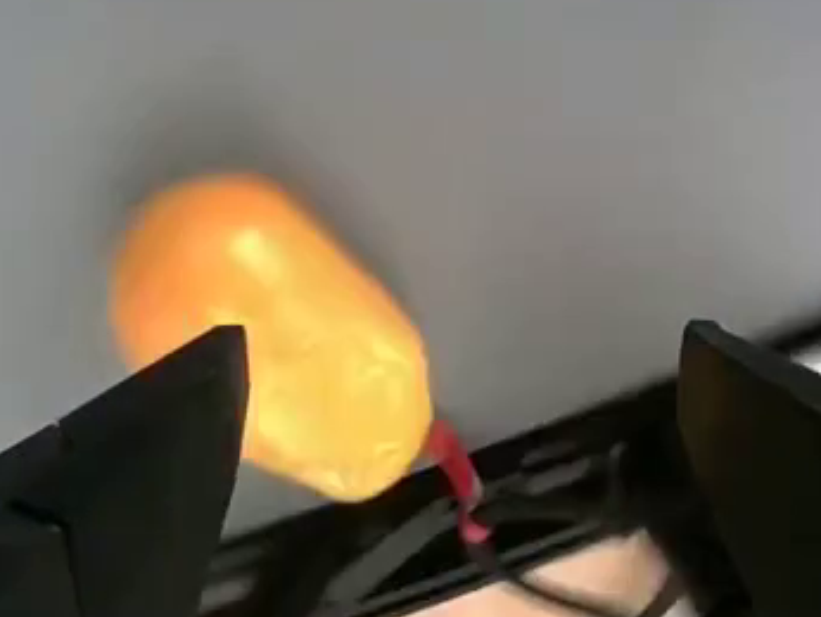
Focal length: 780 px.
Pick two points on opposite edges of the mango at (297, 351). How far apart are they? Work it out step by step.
True size ≈ 10.1 cm
Endpoints: (132, 219), (421, 449)
Size in the image = √((421 - 132)² + (449 - 219)²) = 369 px
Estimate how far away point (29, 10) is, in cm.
17.5
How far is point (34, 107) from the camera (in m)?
0.186
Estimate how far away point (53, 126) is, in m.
0.189
